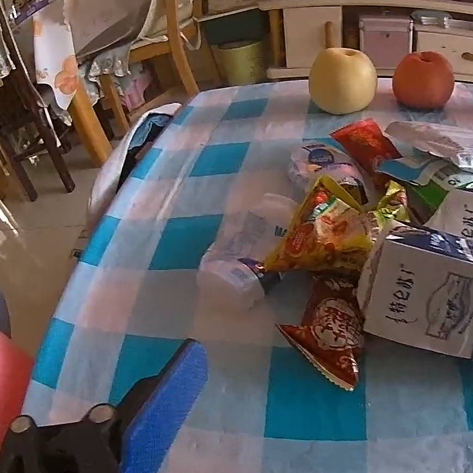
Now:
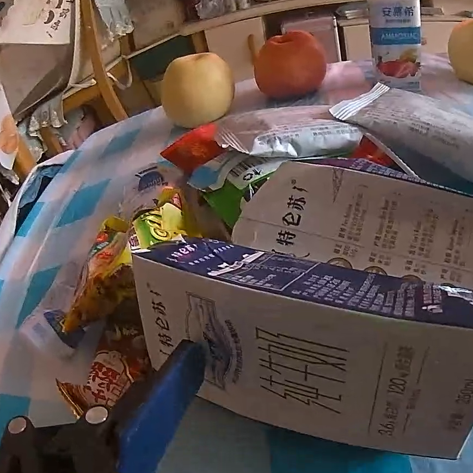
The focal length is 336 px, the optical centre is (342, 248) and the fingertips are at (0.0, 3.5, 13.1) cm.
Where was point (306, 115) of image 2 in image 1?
out of view
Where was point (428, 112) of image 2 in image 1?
out of view
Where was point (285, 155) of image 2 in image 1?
out of view
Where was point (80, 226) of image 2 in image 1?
[224, 181]
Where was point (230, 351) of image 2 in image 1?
[467, 311]
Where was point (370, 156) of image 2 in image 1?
out of view
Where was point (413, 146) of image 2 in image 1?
out of view
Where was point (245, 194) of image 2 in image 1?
[449, 194]
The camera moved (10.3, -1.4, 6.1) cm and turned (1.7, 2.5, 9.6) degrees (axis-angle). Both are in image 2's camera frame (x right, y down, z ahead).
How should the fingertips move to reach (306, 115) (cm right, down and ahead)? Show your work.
In image 1: out of view, so can't triangulate
Depth ≈ 19.1 cm
Right of the camera ≈ -2.2 cm
Down from the camera ≈ -8.0 cm
From the fingertips = (right, down, depth) - fingertips = (-2.2, -8.0, 19.1) - (0.0, 3.5, 13.1) = (-2.2, -11.5, 6.0) cm
Between the fingers? no
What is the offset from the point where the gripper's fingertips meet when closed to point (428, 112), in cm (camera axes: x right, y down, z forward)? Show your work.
In image 1: out of view, so can't triangulate
Depth ≈ 19.6 cm
Right of the camera ≈ 5.5 cm
Down from the camera ≈ -8.6 cm
From the fingertips = (right, down, depth) - fingertips = (5.5, -8.6, 19.6) - (0.0, 3.5, 13.1) = (5.5, -12.1, 6.5) cm
Between the fingers? no
